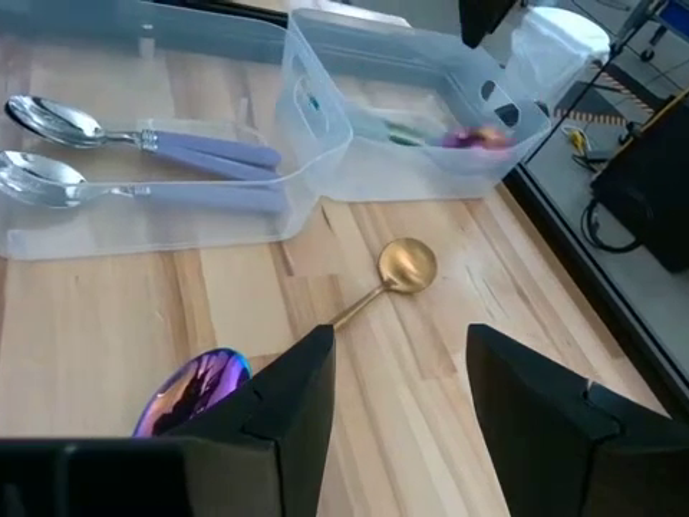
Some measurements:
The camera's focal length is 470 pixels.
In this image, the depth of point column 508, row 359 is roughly 84 mm.
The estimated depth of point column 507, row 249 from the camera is 382 mm.
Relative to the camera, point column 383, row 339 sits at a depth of 282 mm.
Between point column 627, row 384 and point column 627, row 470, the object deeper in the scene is point column 627, row 384.
